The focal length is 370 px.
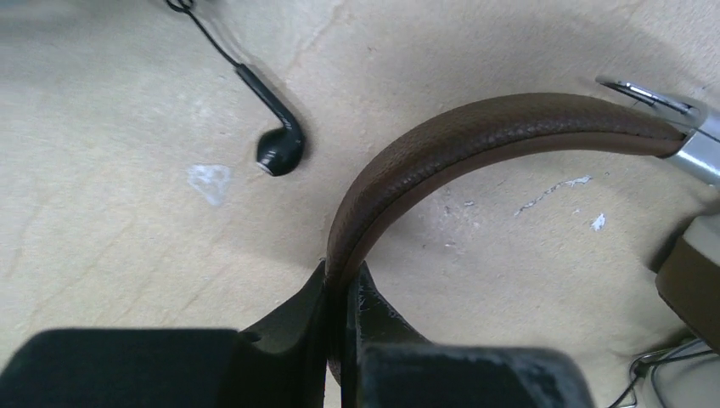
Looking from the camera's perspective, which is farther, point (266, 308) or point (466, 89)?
point (266, 308)

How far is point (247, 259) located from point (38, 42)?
0.10m

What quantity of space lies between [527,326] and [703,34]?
0.13 meters

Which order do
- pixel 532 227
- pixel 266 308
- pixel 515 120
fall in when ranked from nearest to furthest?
pixel 515 120
pixel 532 227
pixel 266 308

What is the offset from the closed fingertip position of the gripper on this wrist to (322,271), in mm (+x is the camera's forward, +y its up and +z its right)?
(-22, 3, -7)

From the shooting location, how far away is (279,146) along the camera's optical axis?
4.72 inches

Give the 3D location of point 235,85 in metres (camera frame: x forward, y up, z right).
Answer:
(0.121, 0.041, -0.043)

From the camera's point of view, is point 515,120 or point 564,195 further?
point 564,195

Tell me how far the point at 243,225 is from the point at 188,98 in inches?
2.00

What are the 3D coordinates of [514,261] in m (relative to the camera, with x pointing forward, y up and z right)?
(0.152, -0.022, 0.062)

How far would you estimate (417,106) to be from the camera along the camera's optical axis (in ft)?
0.41

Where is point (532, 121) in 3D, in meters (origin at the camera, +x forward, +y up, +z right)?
(0.100, 0.024, 0.046)

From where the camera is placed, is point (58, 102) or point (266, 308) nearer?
point (58, 102)

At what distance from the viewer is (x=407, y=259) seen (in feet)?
0.50

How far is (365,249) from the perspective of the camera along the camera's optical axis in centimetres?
10.9

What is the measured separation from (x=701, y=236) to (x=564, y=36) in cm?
9.3

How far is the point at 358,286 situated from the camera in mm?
110

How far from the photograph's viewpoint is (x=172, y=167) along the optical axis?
135mm

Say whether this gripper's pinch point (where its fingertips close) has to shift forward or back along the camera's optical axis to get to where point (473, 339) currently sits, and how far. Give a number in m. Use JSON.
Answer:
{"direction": "forward", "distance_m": 0.024}

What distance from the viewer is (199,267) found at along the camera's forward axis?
15.5 centimetres

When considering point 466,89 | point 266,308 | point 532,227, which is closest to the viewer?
point 466,89

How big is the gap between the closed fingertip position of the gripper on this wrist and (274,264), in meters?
0.03

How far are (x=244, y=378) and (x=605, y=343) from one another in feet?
0.63

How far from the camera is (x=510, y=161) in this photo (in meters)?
0.13

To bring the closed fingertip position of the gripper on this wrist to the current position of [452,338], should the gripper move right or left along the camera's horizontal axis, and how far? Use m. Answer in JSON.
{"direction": "right", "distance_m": 0.049}

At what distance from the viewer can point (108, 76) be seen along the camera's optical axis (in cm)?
12.0

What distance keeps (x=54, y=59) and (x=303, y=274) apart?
0.11 meters
